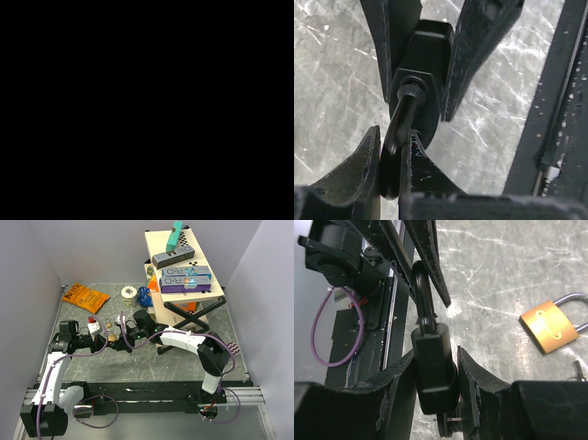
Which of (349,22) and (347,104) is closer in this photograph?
(347,104)

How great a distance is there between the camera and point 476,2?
122 millimetres

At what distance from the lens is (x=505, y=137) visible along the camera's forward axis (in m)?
0.356

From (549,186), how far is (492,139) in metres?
0.078

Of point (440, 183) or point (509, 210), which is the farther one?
point (440, 183)

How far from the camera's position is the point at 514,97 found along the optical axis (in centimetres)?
37.2

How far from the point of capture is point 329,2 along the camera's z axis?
1.169ft

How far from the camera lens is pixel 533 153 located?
36.5cm

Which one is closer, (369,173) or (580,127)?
(369,173)

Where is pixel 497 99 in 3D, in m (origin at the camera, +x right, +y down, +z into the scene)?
(0.065, -0.012, 0.367)

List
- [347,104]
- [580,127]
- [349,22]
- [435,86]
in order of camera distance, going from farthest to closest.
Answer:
1. [580,127]
2. [349,22]
3. [347,104]
4. [435,86]

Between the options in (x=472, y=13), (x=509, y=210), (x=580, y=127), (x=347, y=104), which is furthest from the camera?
(x=580, y=127)

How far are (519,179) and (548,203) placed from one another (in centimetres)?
32.9

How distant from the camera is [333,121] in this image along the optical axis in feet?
1.045

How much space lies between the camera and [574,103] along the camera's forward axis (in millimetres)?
386

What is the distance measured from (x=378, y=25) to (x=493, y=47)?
0.194ft

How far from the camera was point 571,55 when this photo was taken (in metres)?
0.410

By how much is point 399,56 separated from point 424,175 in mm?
90

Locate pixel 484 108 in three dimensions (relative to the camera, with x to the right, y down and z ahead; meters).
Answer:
(0.048, -0.002, 0.360)

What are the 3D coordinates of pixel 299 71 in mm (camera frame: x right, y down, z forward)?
(-154, -42, 325)

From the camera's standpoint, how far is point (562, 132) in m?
0.372

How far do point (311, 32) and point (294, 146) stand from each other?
13.2 centimetres

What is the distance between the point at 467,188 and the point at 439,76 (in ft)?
0.656
